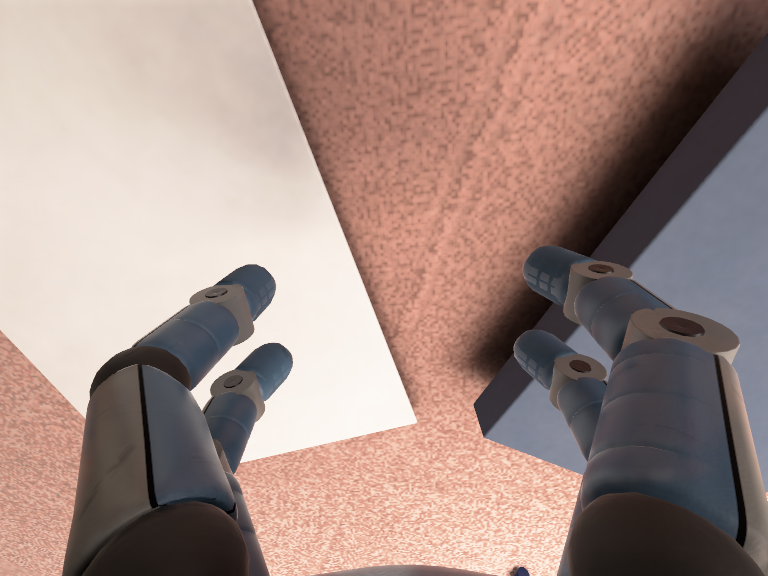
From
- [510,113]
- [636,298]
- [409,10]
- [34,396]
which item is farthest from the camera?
[34,396]

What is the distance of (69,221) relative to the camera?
0.750 ft

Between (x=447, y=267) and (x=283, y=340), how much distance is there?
0.146 m

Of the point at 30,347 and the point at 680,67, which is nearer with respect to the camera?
the point at 680,67

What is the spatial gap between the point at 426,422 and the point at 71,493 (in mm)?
431

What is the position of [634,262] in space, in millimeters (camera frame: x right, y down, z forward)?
(143, -15, 185)

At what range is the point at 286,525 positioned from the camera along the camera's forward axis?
405 millimetres

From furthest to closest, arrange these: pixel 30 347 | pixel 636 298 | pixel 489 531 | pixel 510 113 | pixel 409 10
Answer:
pixel 489 531 > pixel 30 347 > pixel 510 113 > pixel 409 10 > pixel 636 298

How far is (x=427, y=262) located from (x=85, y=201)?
0.799 ft

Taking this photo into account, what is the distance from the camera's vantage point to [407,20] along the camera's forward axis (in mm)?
192

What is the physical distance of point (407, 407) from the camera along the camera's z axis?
29.6cm

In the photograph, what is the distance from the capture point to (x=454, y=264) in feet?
0.841

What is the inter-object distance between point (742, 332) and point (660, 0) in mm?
204

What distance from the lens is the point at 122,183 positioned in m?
0.217

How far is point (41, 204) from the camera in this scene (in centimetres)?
22.4

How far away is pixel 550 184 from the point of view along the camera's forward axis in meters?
0.230

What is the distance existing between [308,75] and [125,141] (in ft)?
0.404

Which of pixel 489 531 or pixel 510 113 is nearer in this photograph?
pixel 510 113

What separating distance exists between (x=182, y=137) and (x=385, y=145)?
0.422 ft

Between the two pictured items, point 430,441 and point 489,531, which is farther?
point 489,531

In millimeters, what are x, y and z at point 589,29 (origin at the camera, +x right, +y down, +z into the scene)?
(122, -153, 193)

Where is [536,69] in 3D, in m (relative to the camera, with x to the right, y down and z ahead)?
(0.094, -0.135, 0.201)

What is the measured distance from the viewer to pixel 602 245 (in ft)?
0.697
